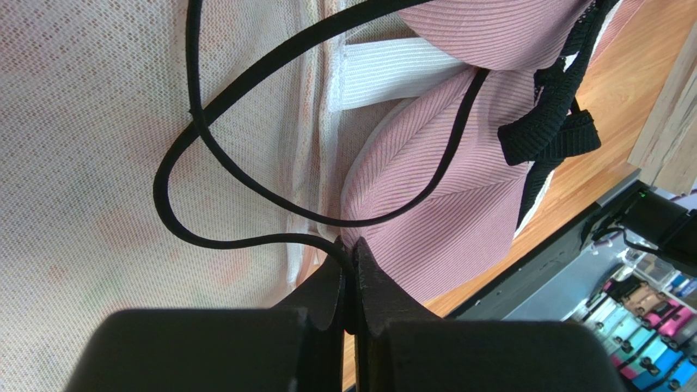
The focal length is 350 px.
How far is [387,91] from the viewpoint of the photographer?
0.151 metres

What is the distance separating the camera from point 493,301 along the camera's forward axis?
17.70 inches

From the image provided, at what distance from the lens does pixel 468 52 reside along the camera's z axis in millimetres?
129

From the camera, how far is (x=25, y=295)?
0.404 ft

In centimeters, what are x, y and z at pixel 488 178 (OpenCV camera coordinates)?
(7.1, -1.1, 18.6)

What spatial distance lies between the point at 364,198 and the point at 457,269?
88 mm

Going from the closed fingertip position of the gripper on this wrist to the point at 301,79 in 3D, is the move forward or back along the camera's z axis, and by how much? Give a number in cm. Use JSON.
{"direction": "back", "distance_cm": 1.8}

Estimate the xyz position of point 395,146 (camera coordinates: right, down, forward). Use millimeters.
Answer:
(18, -22, 148)

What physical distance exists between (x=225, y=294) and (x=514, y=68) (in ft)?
0.561

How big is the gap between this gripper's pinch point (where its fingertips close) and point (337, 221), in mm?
12

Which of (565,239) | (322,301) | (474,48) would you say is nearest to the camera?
(322,301)

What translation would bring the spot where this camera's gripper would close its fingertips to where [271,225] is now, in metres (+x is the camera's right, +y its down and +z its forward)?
(-0.038, -0.007, 0.020)

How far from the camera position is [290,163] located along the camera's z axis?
151 millimetres

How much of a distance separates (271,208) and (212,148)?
0.155 ft

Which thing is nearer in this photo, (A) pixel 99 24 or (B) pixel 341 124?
(A) pixel 99 24

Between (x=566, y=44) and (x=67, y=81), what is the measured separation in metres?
0.188

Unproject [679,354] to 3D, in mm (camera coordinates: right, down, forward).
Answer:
(3076, 1462, 3308)

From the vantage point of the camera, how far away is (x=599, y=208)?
1.575 feet

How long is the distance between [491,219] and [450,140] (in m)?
0.066

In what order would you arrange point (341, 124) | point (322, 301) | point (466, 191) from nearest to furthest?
1. point (322, 301)
2. point (341, 124)
3. point (466, 191)

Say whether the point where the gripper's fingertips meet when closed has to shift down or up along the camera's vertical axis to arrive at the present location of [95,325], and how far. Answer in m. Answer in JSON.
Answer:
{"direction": "down", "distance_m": 0.034}

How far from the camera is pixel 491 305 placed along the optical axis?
455 mm

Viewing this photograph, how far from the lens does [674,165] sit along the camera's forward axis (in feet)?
1.294

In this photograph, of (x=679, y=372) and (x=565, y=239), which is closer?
(x=565, y=239)

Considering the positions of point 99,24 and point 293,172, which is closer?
point 99,24

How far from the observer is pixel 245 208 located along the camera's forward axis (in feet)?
0.509
